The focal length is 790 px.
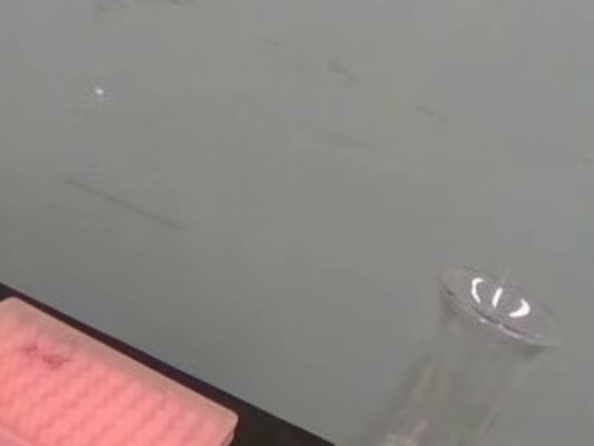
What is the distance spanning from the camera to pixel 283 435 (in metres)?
0.41

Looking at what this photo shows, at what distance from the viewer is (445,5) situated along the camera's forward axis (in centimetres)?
61.4

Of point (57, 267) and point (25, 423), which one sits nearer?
point (25, 423)

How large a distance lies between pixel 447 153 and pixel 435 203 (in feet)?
0.13

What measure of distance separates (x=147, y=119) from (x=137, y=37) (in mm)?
68

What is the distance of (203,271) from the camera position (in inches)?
27.91

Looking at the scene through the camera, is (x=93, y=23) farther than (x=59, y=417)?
Yes

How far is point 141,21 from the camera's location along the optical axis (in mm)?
664

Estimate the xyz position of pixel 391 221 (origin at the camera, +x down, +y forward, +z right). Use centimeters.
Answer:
(-0.1, 66.1, 7.5)

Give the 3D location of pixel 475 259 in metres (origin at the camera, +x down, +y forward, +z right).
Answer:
(0.030, 0.655, 0.141)

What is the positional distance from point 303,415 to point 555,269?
0.831 ft

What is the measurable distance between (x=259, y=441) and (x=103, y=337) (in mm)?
108

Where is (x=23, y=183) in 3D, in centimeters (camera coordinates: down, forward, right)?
(-3.8, 72.7, -25.9)

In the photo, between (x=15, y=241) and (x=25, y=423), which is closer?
(x=25, y=423)

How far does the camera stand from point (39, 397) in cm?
28.4

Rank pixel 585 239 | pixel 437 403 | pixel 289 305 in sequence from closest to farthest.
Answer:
pixel 437 403 → pixel 585 239 → pixel 289 305

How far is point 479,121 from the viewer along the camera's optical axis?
24.73 inches

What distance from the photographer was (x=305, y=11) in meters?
0.64

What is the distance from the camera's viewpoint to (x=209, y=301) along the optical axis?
71.5 centimetres

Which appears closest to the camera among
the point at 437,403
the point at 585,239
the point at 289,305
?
the point at 437,403

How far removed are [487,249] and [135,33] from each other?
340mm

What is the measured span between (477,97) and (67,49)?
0.34 meters

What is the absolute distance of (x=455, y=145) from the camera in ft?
2.09
